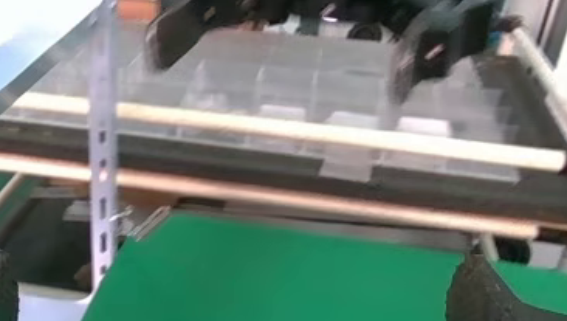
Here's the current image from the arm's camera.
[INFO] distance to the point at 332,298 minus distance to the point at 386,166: -32.1 cm
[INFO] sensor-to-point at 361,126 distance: 104.4 cm
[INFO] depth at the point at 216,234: 77.9 cm
